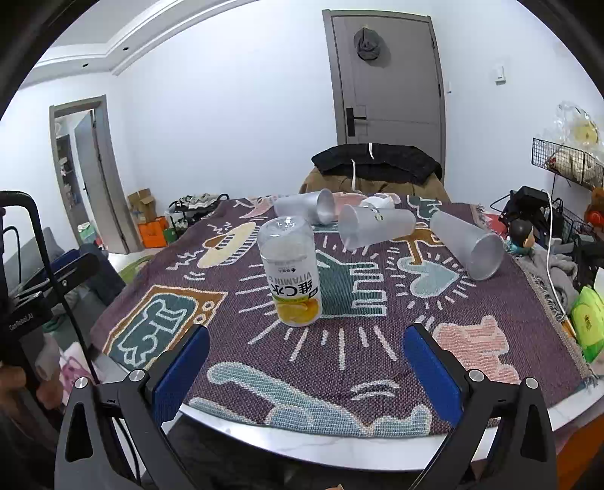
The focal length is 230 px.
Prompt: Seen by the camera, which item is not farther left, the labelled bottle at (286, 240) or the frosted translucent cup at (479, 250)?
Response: The frosted translucent cup

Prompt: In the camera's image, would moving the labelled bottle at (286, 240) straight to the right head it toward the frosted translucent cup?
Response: Yes

